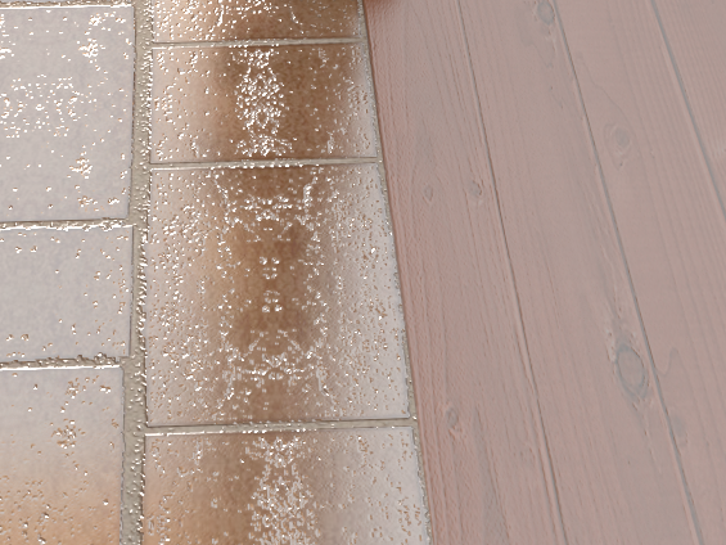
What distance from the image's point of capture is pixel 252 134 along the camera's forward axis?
6.75 ft

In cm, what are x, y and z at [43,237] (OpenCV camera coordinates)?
(-54, -6, 189)

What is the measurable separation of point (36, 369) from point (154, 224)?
0.33 meters

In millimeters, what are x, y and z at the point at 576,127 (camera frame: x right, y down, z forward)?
(386, -264, 2123)

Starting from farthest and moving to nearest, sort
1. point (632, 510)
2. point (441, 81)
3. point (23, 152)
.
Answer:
point (441, 81) > point (23, 152) > point (632, 510)

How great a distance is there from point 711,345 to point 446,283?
0.43 m

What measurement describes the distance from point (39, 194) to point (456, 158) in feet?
2.43

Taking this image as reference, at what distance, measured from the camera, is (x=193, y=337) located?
5.93 feet

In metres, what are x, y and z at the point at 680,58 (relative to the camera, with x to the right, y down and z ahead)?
(0.60, -0.41, 2.24)

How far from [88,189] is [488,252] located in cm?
70

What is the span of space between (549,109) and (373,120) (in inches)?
12.9

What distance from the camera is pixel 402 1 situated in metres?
2.28

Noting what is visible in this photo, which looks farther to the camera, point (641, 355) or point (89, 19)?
point (89, 19)

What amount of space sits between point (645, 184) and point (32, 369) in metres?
1.10

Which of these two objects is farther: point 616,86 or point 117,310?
point 616,86

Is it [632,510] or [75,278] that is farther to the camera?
[75,278]

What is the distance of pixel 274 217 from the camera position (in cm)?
195

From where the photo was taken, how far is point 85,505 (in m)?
1.64

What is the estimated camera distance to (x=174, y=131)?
2.05 meters

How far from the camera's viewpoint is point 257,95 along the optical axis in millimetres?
2111

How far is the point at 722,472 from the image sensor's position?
1.76 meters

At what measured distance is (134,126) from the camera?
2.05 meters

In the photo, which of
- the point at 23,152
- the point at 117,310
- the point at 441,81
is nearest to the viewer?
the point at 117,310
